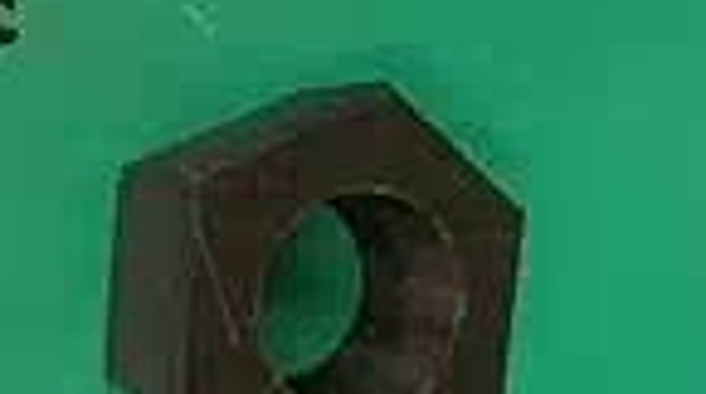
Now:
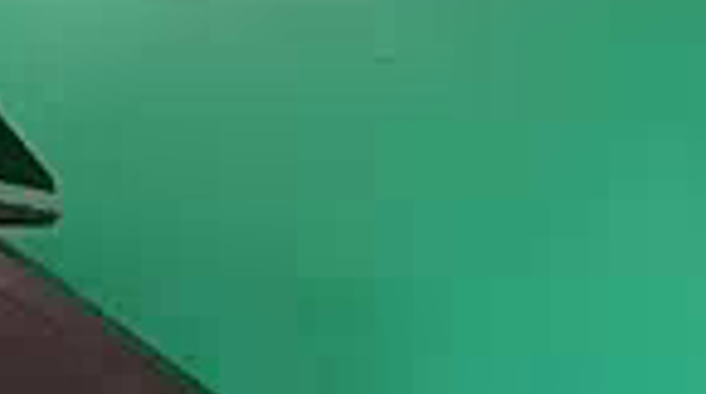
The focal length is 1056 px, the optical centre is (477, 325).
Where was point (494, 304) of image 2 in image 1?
[575, 32]
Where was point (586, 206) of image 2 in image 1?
out of view
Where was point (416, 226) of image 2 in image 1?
out of view
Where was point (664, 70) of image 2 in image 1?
out of view
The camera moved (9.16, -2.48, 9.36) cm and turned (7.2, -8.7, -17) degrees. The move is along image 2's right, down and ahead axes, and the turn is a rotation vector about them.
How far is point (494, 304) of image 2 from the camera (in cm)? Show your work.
In image 1: (575, 32)
Lens distortion: small
Corrected for the turn = (575, 32) rotated by (-7.2, 8.7, 17) degrees = (797, 227)
Disparity in x = 797 - 494 = 303 px
Pixels from centre = 797 - 477 = 320 px
Depth = (focal length · move right - pixels from centre · move ahead) / disparity = (1056 · 9.16 - 320 · 9.36) / 303 = (9672.96 - 2995.2) / 303 = 6677.76 / 303 = 22.0 cm
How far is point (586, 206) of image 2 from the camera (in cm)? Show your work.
In image 1: out of view, so can't triangulate
Depth ≈ 22.3 cm
